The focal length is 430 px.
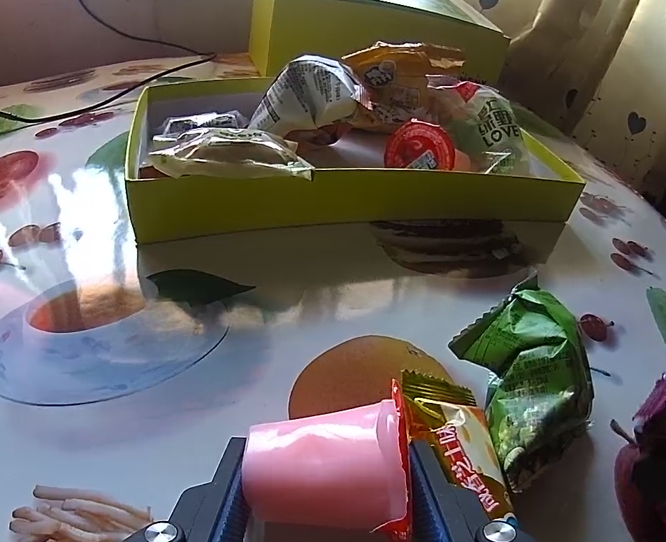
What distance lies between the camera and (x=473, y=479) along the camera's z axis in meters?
0.10

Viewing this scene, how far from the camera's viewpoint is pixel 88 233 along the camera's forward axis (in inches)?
7.60

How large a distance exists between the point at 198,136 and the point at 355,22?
28.0 cm

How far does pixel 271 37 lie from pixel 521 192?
278 millimetres

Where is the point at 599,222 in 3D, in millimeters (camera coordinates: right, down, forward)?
(210, -46, 293)

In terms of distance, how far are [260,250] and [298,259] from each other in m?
0.02

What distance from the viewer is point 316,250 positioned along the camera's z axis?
7.98 inches

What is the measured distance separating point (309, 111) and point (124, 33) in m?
0.48

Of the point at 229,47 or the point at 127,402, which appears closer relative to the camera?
the point at 127,402

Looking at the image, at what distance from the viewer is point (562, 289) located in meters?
0.21

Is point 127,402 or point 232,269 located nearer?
point 127,402

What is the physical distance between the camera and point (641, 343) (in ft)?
0.64

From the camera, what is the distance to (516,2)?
1.948 ft

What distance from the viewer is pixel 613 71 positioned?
26.48 inches

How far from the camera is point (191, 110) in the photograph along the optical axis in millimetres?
285

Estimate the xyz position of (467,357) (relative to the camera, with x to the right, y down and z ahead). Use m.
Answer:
(0.047, 0.029, 0.143)

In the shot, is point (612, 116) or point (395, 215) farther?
point (612, 116)

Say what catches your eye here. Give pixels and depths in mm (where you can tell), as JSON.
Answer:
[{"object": "black cable", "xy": [100, 21]}, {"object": "yellow-green box", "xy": [349, 202], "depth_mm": 214}, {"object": "pink jelly cup", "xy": [328, 482], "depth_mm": 89}, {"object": "green packet", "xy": [531, 377], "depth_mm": 121}]
